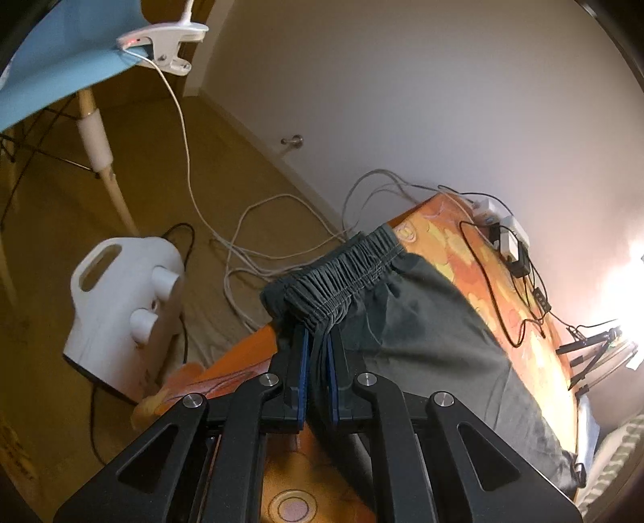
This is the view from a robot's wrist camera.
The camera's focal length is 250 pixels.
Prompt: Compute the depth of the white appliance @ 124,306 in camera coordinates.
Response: 0.189 m

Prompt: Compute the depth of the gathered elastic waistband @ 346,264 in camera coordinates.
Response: 0.137 m

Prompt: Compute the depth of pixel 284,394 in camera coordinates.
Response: 0.069 m

